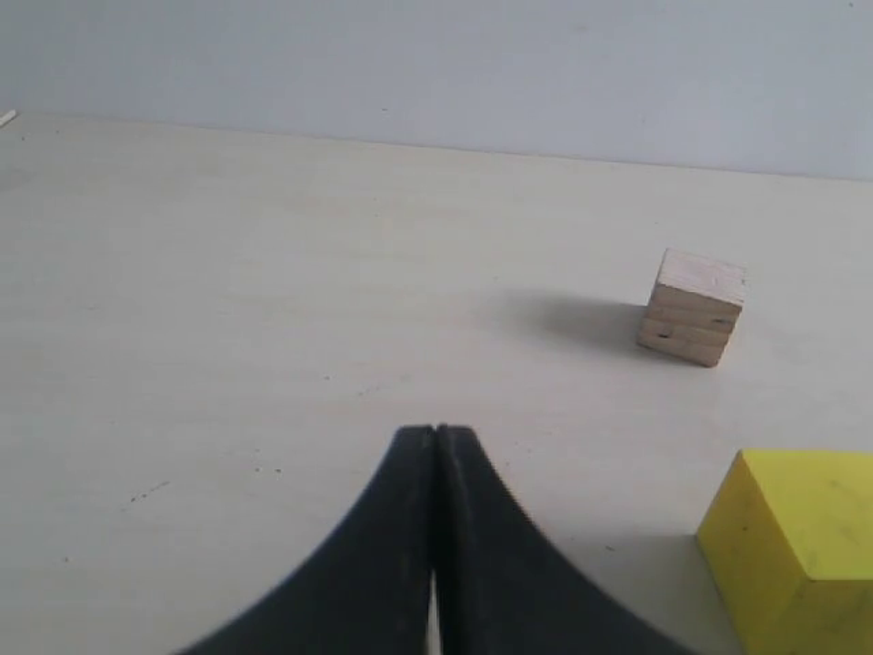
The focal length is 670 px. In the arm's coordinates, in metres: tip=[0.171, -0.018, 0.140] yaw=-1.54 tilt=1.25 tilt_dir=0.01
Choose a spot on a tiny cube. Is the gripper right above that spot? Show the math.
Tiny cube: pixel (699, 294)
Where the gripper would land: below the picture
Error right in the picture ≈ 0.168 m
Error up in the picture ≈ 0.242 m
Picture right, in the arm's axes = (cos(yaw), sin(yaw)) = (cos(-1.54), sin(-1.54)) = (0.031, -1.000)
Picture up, in the arm's axes = (-sin(yaw), cos(yaw)) = (1.000, 0.031)
Move = error right * picture right + error up * picture up = 0.168 * (0.031, -1.000) + 0.242 * (1.000, 0.031) = (0.247, -0.160) m
Target = tip + move = (0.171, -0.018) + (0.247, -0.160) = (0.418, -0.178) m
Length of the move = sqrt(0.247^2 + (-0.160)^2) = 0.294 m
Lined up (within 0.02 m)? 0.294 >= 0.02, so no
